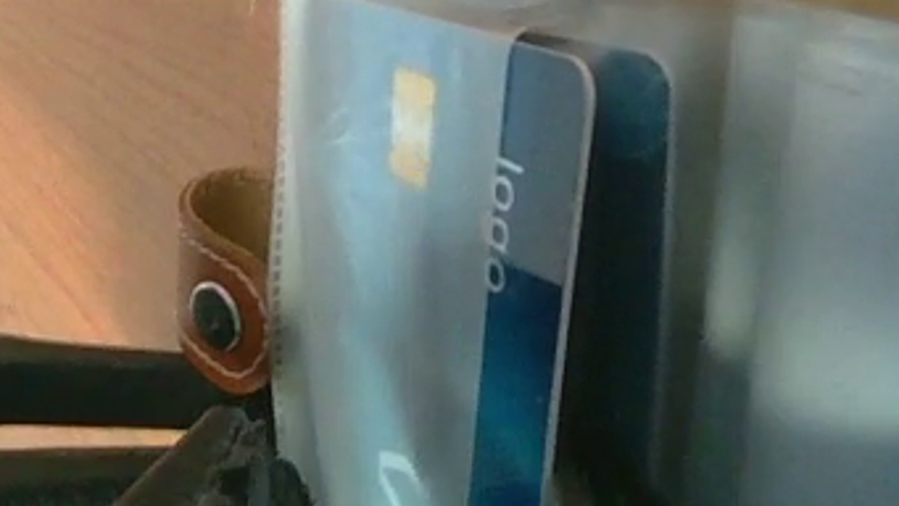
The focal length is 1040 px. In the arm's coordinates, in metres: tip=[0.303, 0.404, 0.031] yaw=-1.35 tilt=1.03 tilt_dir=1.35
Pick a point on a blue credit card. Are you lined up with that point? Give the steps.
Blue credit card: pixel (547, 96)
Spot straight below the gripper: (439, 446)
Error right in the image ≈ 0.015 m
Error up in the image ≈ 0.035 m
Image right, in the arm's axes = (cos(yaw), sin(yaw)) = (cos(-1.35), sin(-1.35)) = (0.219, -0.976)
Image up, in the arm's axes = (-sin(yaw), cos(yaw)) = (0.976, 0.219)
Move = error right × image right + error up × image up = 0.015 × (0.219, -0.976) + 0.035 × (0.976, 0.219) = (0.037, -0.007) m
Goal = tip + move = (0.303, 0.404) + (0.037, -0.007) = (0.340, 0.397) m
Distance to move = √(0.037² + (-0.007)²) = 0.038 m
Lined up (within 0.02 m)? 0.038 ≥ 0.02, so no
